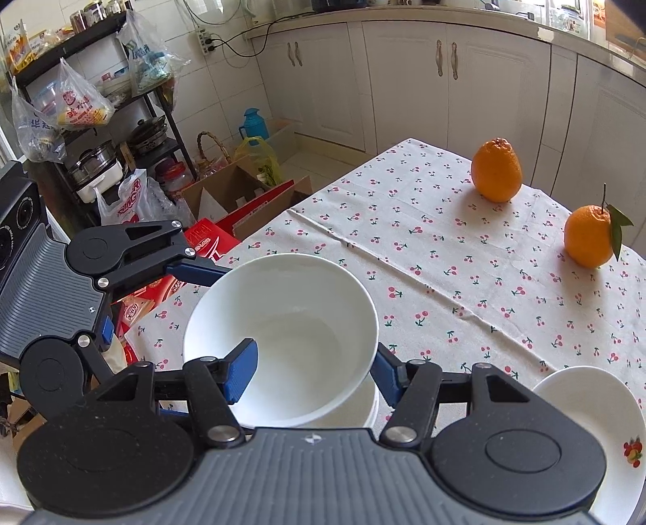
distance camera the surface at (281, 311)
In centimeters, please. 18.2
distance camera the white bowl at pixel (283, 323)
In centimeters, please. 18.1
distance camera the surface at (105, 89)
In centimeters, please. 89.4
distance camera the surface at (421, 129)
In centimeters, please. 108.3
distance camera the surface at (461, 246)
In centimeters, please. 34.0
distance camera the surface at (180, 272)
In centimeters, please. 18.5
